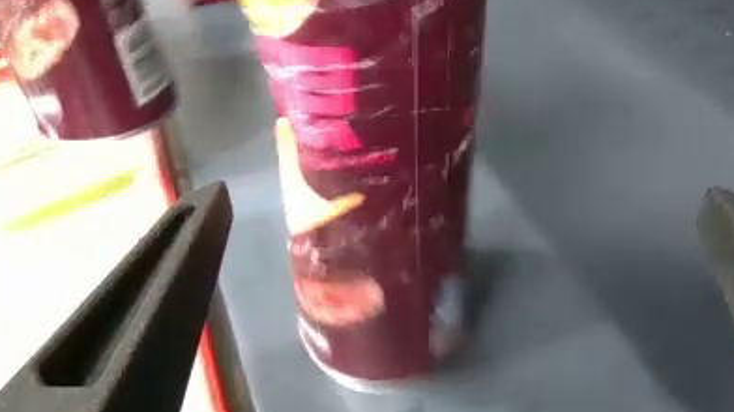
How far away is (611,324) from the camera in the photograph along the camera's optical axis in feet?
0.814

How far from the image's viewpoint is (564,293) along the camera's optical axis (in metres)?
0.262

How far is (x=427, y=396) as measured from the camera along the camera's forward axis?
23.0cm

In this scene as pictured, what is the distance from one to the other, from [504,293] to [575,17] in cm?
27.7

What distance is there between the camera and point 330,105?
0.491ft

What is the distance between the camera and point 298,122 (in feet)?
0.521

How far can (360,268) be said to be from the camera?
18.5cm

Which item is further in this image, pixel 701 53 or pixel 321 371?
pixel 701 53

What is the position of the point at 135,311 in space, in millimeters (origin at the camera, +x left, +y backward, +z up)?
(34, -93, -16)

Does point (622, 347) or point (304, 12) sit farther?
point (622, 347)

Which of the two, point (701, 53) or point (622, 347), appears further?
point (701, 53)

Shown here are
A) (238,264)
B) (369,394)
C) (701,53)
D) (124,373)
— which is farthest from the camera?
(701,53)

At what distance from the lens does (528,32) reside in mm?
440

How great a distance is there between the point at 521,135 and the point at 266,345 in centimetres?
18.9

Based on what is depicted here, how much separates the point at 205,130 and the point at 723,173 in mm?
289

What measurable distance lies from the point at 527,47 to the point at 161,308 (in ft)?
1.252

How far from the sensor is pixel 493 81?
1.285 ft

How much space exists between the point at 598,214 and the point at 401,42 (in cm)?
19.8

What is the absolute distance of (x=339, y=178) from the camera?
16.5 centimetres

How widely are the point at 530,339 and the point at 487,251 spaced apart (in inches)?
2.00

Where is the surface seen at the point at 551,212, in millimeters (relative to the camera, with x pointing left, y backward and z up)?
(-93, -300, -3)

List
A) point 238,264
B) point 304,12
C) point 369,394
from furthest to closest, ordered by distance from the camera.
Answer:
point 238,264
point 369,394
point 304,12

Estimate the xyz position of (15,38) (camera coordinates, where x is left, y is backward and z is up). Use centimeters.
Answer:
(14.2, -26.6, 6.8)
